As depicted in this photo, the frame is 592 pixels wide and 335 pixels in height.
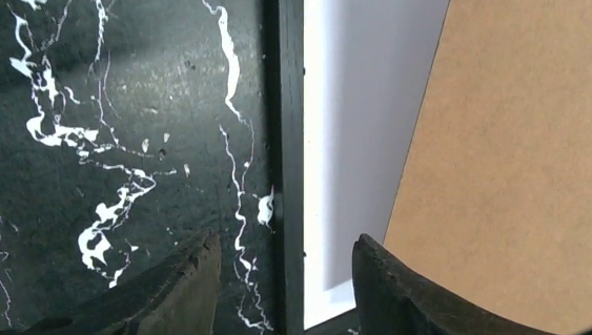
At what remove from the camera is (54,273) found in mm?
247

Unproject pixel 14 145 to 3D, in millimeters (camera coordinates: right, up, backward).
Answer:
(-132, 10, -211)

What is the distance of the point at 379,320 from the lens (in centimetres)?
9.9

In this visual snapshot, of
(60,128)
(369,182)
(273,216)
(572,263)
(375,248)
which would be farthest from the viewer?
(369,182)

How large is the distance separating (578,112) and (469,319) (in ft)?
0.566

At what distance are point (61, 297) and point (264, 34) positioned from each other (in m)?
0.188

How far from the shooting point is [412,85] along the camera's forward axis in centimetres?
31.2

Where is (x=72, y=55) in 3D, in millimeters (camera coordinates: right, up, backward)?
(-102, 51, -207)

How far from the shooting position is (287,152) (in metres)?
0.280

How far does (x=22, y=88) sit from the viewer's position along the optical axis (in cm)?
20.3

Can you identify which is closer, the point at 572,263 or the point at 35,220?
the point at 35,220

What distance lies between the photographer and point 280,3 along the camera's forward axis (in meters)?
0.239

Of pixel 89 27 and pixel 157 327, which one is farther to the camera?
pixel 89 27

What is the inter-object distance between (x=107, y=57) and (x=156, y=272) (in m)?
0.148

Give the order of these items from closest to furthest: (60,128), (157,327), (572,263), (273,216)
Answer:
1. (157,327)
2. (60,128)
3. (572,263)
4. (273,216)

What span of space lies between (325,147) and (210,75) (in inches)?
3.59

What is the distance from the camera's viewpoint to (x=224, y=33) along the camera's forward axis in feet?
0.778

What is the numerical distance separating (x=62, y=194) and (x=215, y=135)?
85 mm

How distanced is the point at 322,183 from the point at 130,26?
0.508 ft

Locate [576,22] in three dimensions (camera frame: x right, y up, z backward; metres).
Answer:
(0.116, 0.060, -0.188)

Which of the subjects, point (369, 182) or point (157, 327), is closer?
point (157, 327)

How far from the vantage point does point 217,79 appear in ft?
0.805

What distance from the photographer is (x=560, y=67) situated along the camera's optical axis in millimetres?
200
